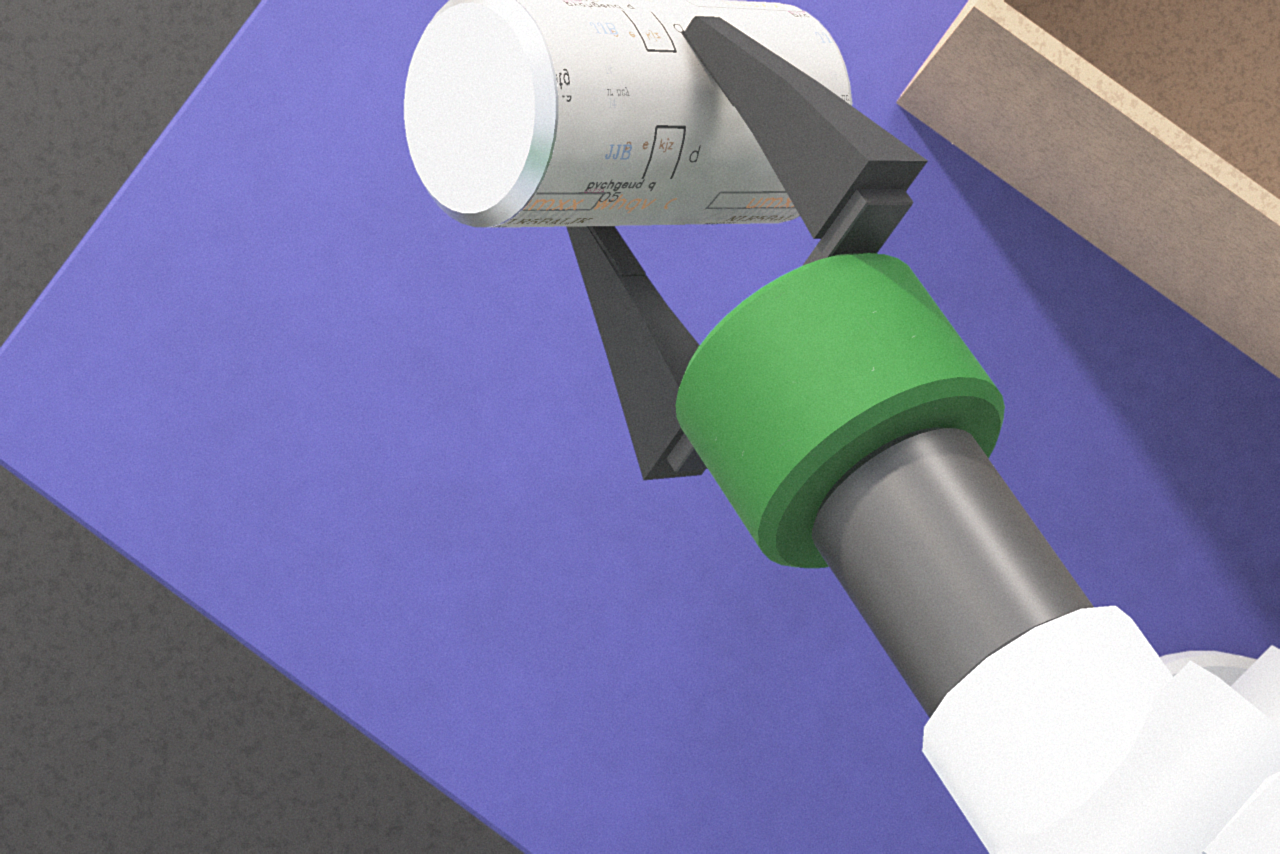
Query: Estimate the camera's range to point column 380, row 425.
Result: 1128 mm
Query: Estimate the camera's range to the can at pixel column 596, row 113.
Result: 821 mm
Query: Estimate the camera's range to point column 379, row 610.
Result: 1126 mm
Query: Estimate the camera's range to point column 812, row 575.
Result: 1130 mm
Query: Estimate the camera's range to point column 998, row 141.
Result: 1076 mm
Query: Estimate the camera's range to point column 995, row 121.
Result: 1048 mm
